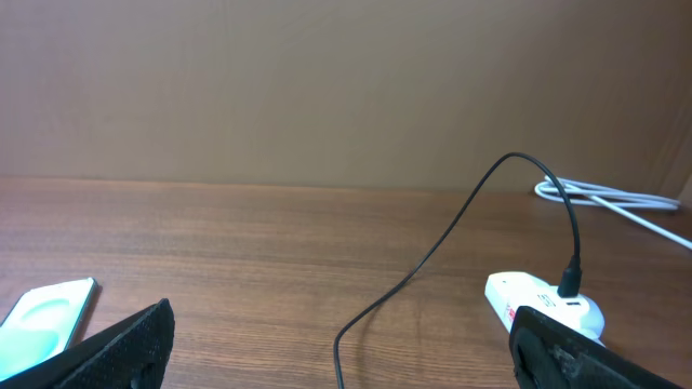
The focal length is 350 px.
Is the gripper to the left of the phone in the image?
=> Nope
Up or down, in the image from the gripper's camera, to point the fingers at the phone?
=> Down
Report the distance the phone lies ahead of the fingertips along the gripper's heading. A rough figure will do.
=> 174 mm
